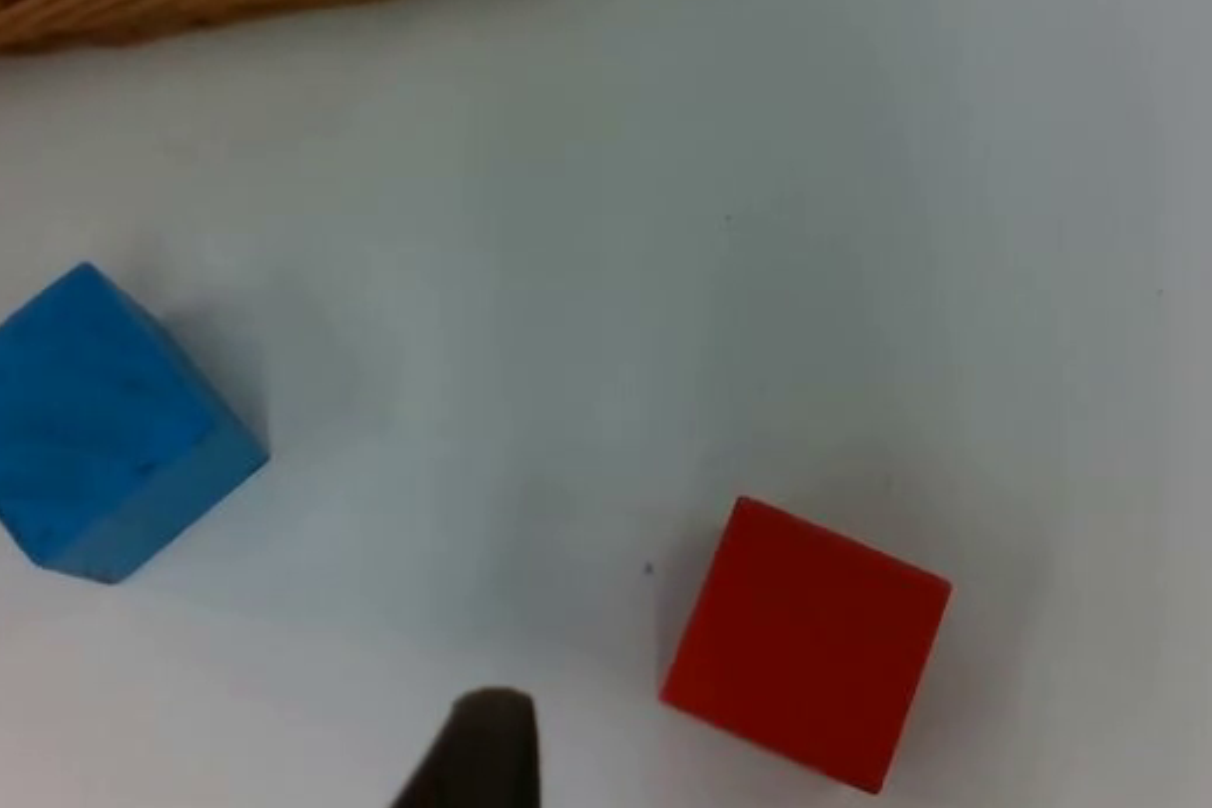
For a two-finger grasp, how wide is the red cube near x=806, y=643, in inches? roughly 1.9 inches
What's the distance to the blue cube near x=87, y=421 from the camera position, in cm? I'd estimate 31.0 centimetres.
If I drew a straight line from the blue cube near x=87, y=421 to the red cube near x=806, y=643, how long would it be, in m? Around 0.161 metres.
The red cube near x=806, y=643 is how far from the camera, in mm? Close to 290 millimetres.
